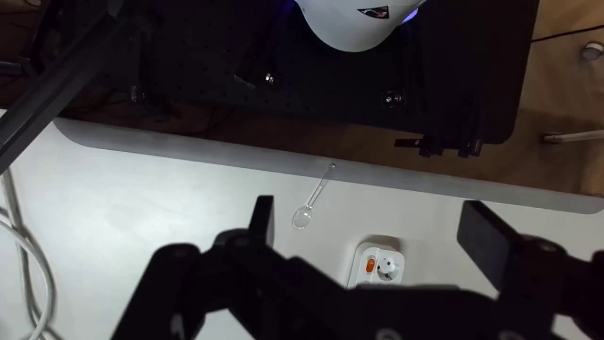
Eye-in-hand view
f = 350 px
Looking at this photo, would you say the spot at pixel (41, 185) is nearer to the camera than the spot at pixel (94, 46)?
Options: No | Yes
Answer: No
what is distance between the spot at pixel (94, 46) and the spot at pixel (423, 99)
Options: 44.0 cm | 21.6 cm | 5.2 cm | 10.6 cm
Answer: 44.0 cm
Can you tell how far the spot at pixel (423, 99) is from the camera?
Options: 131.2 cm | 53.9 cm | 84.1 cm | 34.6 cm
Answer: 53.9 cm
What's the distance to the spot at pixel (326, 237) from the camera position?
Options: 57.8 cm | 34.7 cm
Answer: 57.8 cm
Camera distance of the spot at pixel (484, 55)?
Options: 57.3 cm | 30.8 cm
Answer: 57.3 cm
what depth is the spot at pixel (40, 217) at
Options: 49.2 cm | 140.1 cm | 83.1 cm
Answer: 49.2 cm
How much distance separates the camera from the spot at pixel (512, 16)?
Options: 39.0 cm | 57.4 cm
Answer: 57.4 cm
